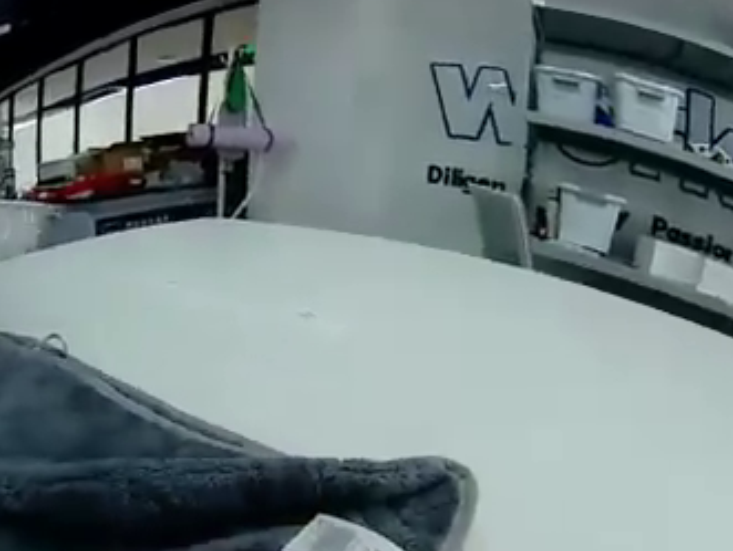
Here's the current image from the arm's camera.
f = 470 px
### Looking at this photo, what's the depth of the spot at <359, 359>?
It's roughly 0.389 meters from the lens.

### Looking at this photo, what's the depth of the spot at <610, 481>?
It's roughly 0.248 meters from the lens.

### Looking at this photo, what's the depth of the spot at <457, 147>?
It's roughly 2.571 meters from the lens.

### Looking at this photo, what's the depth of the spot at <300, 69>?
It's roughly 2.703 meters from the lens.

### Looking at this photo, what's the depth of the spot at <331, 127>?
It's roughly 2.727 meters from the lens.

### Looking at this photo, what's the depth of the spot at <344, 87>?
It's roughly 2.658 meters from the lens.

